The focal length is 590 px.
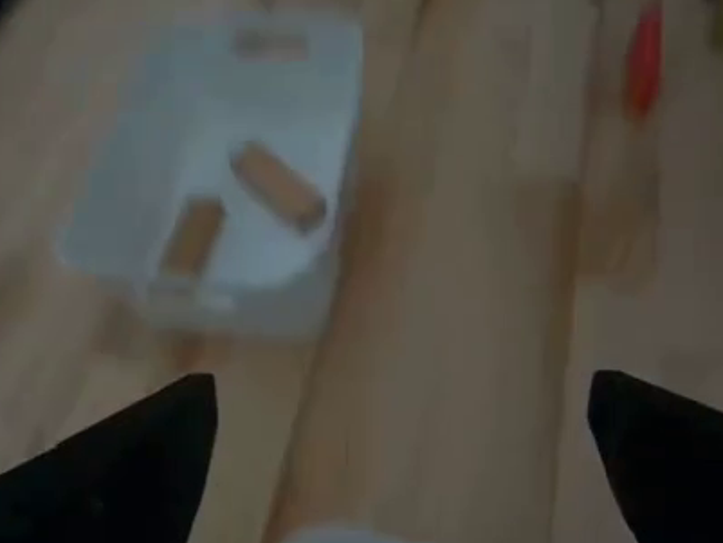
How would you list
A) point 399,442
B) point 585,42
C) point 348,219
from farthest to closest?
point 585,42, point 348,219, point 399,442

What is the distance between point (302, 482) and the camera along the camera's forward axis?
12.07 inches

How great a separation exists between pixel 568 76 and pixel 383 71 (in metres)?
0.14

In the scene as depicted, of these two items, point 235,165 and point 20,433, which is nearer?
point 20,433

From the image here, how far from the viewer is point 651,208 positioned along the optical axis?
1.227 feet

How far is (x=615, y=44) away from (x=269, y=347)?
346 millimetres

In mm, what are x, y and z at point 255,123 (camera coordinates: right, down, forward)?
(-79, -109, 437)

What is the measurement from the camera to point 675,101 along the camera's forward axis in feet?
1.37

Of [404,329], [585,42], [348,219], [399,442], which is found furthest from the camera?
[585,42]

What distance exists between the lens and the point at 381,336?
346 millimetres

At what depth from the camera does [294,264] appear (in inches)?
14.74

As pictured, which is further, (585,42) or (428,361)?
(585,42)

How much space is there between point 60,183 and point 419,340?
0.955ft

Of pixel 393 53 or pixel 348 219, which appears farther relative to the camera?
pixel 393 53

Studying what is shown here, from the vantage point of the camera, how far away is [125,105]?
36.0cm

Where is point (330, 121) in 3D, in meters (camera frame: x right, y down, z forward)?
(-0.022, -0.107, 0.422)

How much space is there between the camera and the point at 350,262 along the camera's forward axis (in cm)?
37.3

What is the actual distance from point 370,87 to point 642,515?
1.321 ft

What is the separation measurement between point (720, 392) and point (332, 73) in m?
0.30

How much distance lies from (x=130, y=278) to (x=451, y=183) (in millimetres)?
216

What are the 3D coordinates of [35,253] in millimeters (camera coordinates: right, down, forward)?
(-226, -12, 399)

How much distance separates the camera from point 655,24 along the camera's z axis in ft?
1.42

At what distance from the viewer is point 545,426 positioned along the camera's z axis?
31.1cm
